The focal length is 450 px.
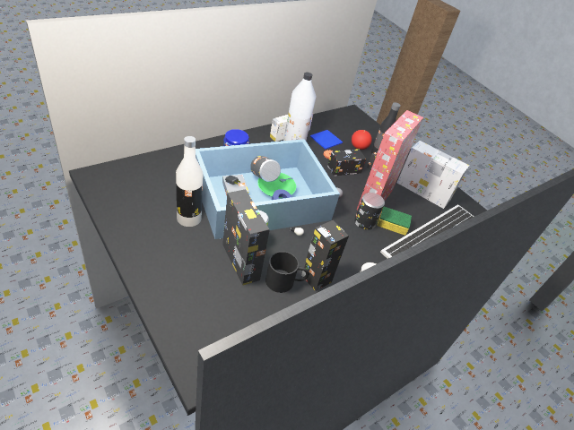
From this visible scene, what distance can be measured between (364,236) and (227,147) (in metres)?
0.548

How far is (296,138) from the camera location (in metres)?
1.698

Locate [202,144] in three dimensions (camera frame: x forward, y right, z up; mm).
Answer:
(1692, -321, 267)

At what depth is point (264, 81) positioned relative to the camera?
177.1 centimetres

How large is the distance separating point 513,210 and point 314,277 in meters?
0.549

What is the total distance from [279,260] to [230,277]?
0.479 feet

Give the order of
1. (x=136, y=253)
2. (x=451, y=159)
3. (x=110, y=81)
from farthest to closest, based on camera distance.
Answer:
(x=451, y=159), (x=110, y=81), (x=136, y=253)

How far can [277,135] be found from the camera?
69.48 inches

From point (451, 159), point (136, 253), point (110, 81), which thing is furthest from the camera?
point (451, 159)

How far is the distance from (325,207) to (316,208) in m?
0.033

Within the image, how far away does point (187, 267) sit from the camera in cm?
127.0

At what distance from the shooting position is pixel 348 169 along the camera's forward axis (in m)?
1.682

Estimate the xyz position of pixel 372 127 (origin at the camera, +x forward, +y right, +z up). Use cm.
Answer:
(197.8, 38.0, 38.7)

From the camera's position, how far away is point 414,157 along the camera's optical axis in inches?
63.42

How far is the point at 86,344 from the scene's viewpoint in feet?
6.463

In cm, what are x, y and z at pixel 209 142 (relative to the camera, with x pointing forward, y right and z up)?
(170.7, -29.7, 27.6)

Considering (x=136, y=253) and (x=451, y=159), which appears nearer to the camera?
(x=136, y=253)

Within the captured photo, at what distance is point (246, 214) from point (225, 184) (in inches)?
14.76

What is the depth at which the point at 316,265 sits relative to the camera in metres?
1.231

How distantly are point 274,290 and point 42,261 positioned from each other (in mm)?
1551

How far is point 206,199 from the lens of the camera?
1393 mm

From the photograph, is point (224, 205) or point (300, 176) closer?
point (224, 205)

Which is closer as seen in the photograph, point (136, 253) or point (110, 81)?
point (136, 253)
